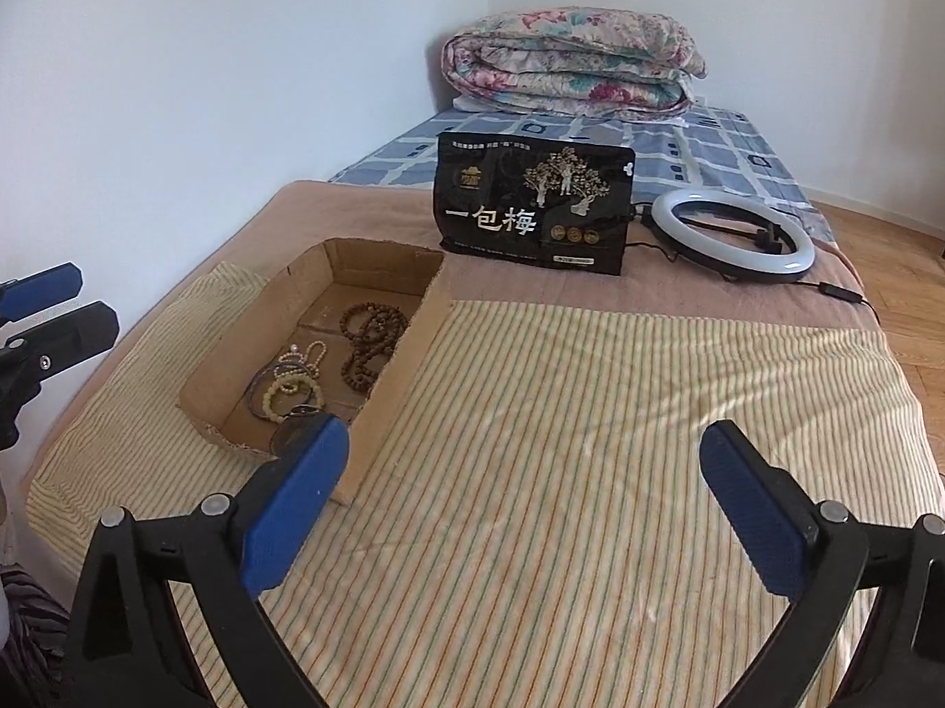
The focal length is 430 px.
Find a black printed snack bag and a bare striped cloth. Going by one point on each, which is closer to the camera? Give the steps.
Black printed snack bag: at (530, 200), depth ≈ 48.6 cm
Bare striped cloth: at (534, 543), depth ≈ 25.2 cm
Compare the depths: 25.2 < 48.6
Answer: bare striped cloth
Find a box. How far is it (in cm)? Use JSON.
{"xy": [301, 307], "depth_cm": 42.8}
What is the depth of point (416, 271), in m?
0.443
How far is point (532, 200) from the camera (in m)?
0.486
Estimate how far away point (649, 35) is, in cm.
92.6
